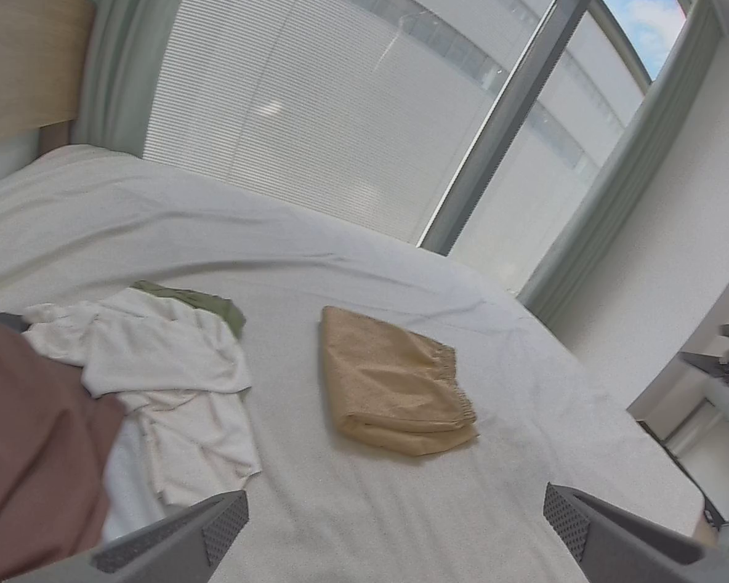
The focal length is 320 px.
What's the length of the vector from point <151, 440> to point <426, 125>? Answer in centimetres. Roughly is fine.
approx. 149 cm

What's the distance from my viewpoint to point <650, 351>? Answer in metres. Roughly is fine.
approx. 1.42 m

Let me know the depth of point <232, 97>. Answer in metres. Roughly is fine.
approx. 1.08 m

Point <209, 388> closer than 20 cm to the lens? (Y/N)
N

